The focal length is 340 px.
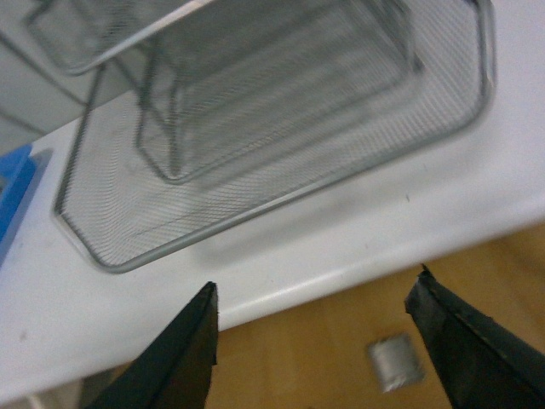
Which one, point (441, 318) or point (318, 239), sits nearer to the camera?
point (441, 318)

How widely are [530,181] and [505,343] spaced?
21.3 centimetres

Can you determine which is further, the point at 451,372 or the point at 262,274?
the point at 262,274

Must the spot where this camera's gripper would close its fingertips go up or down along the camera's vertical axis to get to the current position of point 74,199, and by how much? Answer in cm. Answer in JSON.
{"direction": "up", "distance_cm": 2.8}

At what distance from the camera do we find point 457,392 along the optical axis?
3.17 inches

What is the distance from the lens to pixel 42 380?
340 millimetres

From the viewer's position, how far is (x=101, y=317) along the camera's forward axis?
0.349 m

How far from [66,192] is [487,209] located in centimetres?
28.9

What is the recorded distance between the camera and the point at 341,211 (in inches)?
11.30

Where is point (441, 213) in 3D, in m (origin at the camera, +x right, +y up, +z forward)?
(0.124, -0.004, 0.248)

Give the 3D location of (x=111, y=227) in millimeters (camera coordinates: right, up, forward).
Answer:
(-111, -13, 233)

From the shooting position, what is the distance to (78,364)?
0.328m

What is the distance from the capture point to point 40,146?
2.046 feet

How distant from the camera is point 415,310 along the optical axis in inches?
3.85

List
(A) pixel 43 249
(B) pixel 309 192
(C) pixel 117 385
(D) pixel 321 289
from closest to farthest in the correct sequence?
(C) pixel 117 385
(B) pixel 309 192
(D) pixel 321 289
(A) pixel 43 249

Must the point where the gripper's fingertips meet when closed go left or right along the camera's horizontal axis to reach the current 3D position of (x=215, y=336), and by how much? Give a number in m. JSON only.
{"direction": "left", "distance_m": 0.024}

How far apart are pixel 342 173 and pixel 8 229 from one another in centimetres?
55.8

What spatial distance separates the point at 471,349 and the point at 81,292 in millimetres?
413

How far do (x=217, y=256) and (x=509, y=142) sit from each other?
259 millimetres

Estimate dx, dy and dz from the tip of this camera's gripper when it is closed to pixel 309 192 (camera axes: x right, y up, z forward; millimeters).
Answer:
(13, 32, 89)

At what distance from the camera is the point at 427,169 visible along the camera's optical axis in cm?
27.3

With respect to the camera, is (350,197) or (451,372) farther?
(350,197)

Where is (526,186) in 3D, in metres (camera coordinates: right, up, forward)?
(0.175, 0.015, 0.232)

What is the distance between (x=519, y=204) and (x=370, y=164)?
0.125 meters

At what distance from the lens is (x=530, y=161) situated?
24.0 cm

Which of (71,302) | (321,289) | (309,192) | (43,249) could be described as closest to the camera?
(309,192)

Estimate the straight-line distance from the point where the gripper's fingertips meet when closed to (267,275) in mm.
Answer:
189
